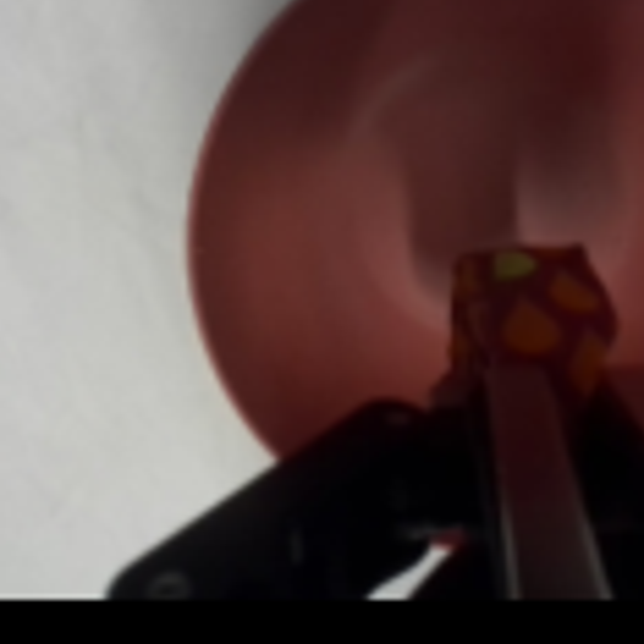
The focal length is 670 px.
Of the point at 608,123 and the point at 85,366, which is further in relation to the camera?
the point at 85,366

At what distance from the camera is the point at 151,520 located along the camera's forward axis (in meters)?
0.281

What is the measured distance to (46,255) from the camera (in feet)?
0.804

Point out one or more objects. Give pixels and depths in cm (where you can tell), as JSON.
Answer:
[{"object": "red ball", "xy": [531, 305]}, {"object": "pink bowl", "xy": [322, 228], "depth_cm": 21.8}]

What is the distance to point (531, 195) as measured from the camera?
21.2 centimetres

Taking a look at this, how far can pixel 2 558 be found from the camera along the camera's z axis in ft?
0.971

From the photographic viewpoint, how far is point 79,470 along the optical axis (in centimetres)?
27.6

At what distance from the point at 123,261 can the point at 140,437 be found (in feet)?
0.231

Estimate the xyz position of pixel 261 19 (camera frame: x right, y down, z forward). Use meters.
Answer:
(-0.019, -0.096, 0.206)

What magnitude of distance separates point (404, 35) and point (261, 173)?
0.059 m

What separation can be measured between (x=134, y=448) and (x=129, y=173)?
0.350ft

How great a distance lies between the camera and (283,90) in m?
0.175

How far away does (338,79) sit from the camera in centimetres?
19.0

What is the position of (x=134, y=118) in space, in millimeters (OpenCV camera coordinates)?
(-62, -68, 223)

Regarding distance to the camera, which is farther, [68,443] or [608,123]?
[68,443]

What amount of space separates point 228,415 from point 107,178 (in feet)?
0.316

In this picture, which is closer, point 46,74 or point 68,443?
point 46,74

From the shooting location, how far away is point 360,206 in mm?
219
